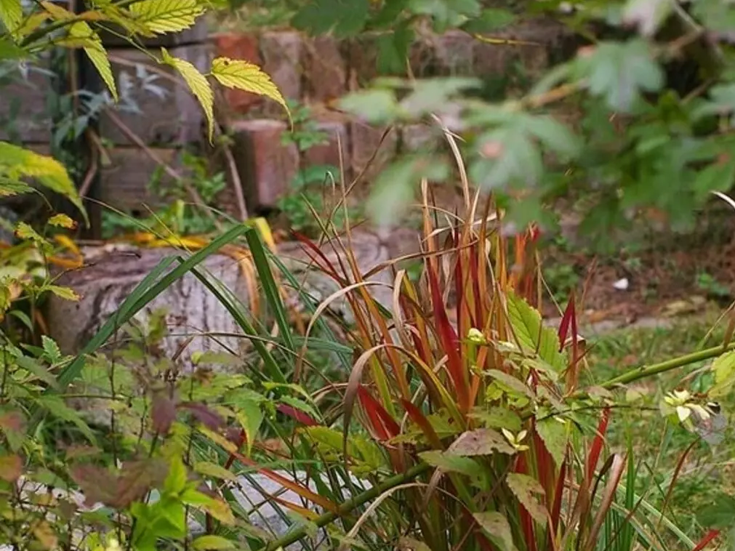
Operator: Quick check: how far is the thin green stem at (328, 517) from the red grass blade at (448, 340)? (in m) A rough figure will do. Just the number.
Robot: 0.2
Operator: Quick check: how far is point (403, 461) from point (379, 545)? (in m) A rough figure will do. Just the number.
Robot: 0.1
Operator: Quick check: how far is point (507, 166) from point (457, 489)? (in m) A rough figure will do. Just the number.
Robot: 0.6
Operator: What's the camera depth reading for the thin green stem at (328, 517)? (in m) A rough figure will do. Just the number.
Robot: 2.0
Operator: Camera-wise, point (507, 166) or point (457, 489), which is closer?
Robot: point (507, 166)
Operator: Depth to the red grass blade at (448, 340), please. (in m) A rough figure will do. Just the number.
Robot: 2.0
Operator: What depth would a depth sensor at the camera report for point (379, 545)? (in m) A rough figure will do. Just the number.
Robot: 2.1
